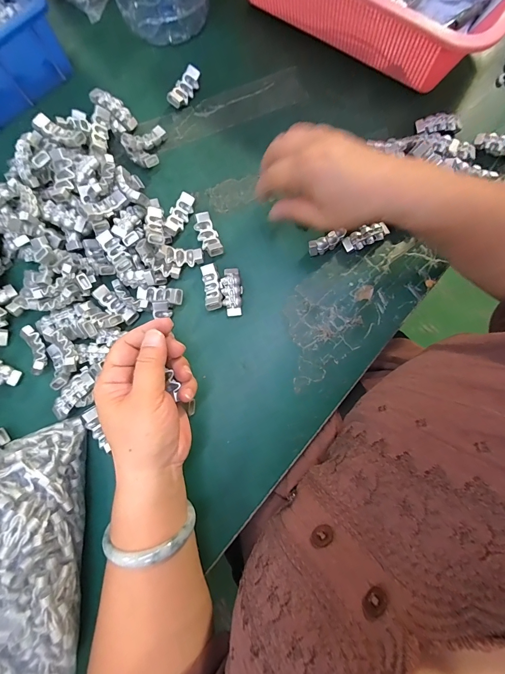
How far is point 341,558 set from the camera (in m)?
0.181

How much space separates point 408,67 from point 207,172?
0.235 metres

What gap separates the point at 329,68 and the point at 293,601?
1.625ft

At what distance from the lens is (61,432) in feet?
0.946

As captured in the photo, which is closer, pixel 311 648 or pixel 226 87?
pixel 311 648

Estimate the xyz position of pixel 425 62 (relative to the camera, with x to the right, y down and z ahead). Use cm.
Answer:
(17.1, -27.0, 31.5)

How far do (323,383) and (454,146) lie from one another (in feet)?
0.904

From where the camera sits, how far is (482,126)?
14.08 inches

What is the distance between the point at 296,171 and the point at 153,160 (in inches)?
6.97

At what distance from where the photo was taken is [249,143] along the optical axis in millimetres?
351

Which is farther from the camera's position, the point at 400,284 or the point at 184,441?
the point at 400,284

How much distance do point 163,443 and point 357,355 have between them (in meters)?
0.198

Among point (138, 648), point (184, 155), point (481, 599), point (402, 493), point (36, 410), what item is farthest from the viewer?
point (184, 155)

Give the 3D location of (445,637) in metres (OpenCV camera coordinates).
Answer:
(0.082, 0.127, 0.135)

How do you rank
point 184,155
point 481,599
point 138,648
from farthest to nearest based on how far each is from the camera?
point 184,155 → point 138,648 → point 481,599

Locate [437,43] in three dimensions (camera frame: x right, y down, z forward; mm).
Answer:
(168, -266, 289)

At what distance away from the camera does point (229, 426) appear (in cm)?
30.5

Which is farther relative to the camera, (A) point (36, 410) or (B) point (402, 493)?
(A) point (36, 410)

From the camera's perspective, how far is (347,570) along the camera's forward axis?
0.575 feet

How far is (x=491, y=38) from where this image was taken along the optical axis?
27.2 cm

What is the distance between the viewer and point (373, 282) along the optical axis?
1.066 feet

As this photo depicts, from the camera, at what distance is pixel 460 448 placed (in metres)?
0.178

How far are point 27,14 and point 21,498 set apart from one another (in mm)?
439
